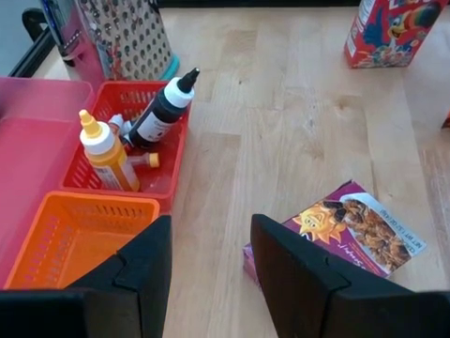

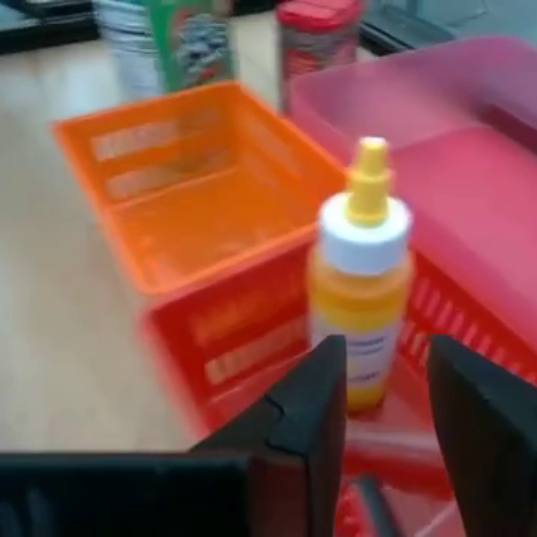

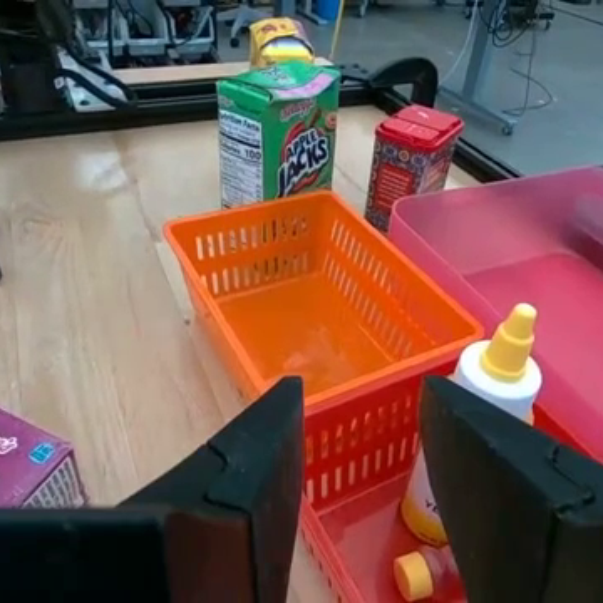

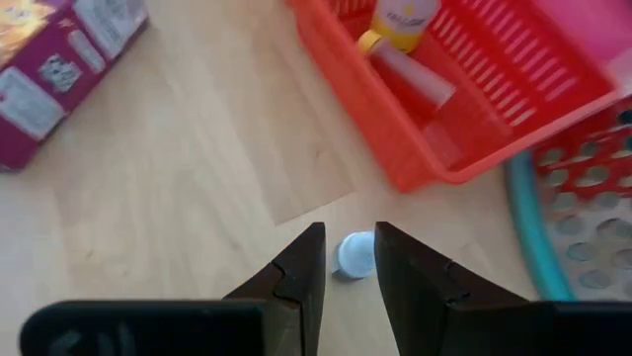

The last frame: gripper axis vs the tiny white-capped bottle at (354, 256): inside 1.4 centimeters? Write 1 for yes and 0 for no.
0
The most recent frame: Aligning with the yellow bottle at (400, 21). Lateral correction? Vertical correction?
right 3.7 centimeters / up 7.7 centimeters
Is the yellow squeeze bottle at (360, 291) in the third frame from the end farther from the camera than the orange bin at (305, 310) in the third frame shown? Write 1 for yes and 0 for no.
0
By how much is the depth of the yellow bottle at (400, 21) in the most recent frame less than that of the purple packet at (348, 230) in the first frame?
5.7 centimeters
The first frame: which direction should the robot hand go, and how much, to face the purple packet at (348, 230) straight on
right 12.2 centimeters / down 7.0 centimeters
